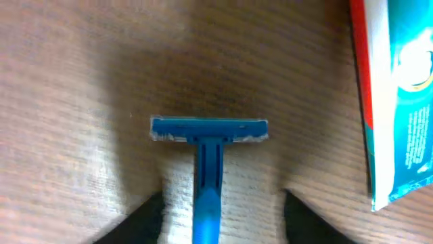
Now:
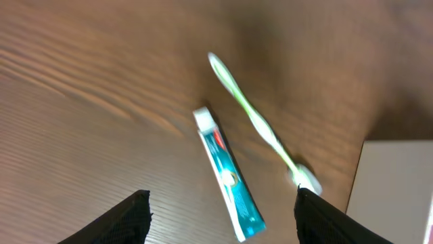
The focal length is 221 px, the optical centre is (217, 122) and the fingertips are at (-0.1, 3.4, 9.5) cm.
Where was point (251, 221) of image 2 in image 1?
[418, 173]
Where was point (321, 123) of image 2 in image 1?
out of view
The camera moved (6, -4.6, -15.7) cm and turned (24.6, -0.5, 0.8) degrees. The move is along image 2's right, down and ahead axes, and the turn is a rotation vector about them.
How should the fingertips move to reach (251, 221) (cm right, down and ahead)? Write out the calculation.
In image 1: (418, 173)
Lens distortion: small
With the camera's turn undone = (418, 173) rotated by (-24.6, 0.5, -0.8) degrees = (470, 289)
Disparity in x = 470 - 251 = 219 px
Pixels from centre = 470 - 217 = 253 px
Depth = (focal length · move right - pixels from centre · move ahead) / disparity = (221 · 6 - 253 · (-15.7)) / 219 = (1326 - (-3972.1)) / 219 = 5298.1 / 219 = 24.2 cm
Right of the camera = (x - centre x) · depth / focal length = (251 - 217) · 24.2 / 221 = 3.7 cm
Down from the camera = (y - centre y) · depth / focal length = (221 - 122) · 24.2 / 221 = 10.8 cm
Offset = (right, down, depth) - fingertips = (3.7, 10.8, 24.2) - (-0.1, 3.4, 9.5) = (3.8, 7.4, 14.7) cm
Between the fingers? no
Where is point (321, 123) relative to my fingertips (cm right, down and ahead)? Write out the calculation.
In image 1: out of view, so can't triangulate
Depth by eye ≈ 26.3 cm
Right of the camera = (x - centre x) · depth / focal length = (321 - 217) · 26.3 / 221 = 12.4 cm
Down from the camera = (y - centre y) · depth / focal length = (123 - 122) · 26.3 / 221 = 0.1 cm
Offset = (right, down, depth) - fingertips = (12.4, 0.1, 26.3) - (-0.1, 3.4, 9.5) = (12.5, -3.3, 16.8) cm
Between the fingers? no
